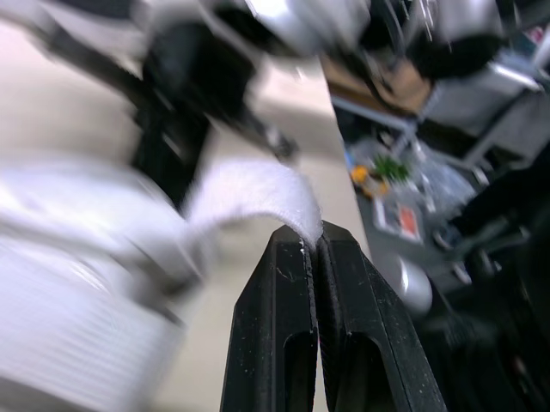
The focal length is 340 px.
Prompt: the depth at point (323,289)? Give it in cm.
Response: Around 7.2 cm

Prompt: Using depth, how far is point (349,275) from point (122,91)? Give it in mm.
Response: Around 130 mm

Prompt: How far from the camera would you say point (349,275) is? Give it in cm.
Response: Around 6.9 cm

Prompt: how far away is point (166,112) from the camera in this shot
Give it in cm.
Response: Around 15.0 cm

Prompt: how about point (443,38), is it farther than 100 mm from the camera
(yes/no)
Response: Yes

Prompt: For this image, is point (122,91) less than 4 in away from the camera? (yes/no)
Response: No

